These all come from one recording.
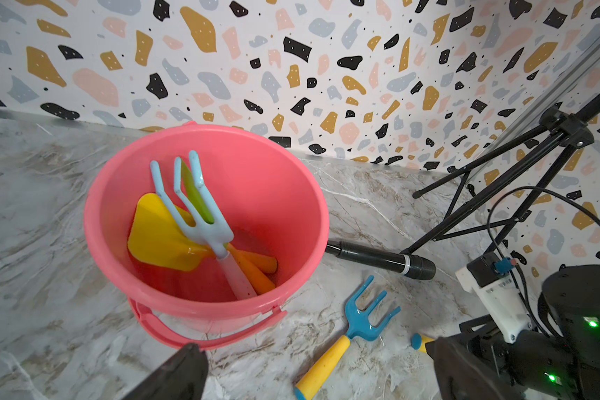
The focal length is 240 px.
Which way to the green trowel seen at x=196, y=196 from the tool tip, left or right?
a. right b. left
b.

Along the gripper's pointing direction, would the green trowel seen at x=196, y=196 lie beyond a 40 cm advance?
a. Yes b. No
b.

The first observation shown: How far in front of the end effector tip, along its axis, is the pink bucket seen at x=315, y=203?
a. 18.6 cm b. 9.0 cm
a.

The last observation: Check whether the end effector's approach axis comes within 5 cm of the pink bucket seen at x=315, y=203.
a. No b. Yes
b.

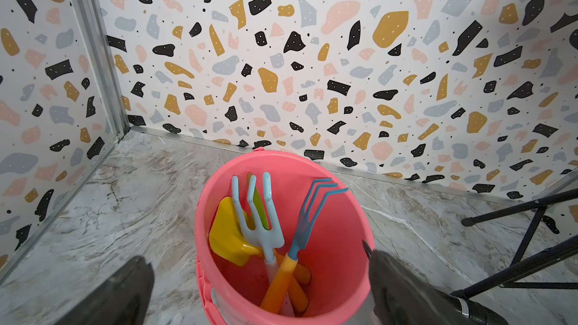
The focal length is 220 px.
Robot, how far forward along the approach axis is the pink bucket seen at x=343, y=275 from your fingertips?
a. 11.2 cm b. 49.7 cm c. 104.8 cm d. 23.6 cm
a.

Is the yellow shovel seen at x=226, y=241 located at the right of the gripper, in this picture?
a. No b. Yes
a.

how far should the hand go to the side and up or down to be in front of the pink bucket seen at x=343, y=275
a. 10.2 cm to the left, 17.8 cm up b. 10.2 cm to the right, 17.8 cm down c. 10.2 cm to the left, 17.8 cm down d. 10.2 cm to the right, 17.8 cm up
b.

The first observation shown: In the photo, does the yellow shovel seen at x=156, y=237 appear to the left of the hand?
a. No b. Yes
b.

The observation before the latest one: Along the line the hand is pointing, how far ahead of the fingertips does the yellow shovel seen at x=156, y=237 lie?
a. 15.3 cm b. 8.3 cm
a.

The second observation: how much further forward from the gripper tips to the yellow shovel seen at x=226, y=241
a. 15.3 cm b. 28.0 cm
a.

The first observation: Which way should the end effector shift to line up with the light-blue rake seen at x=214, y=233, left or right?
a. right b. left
b.

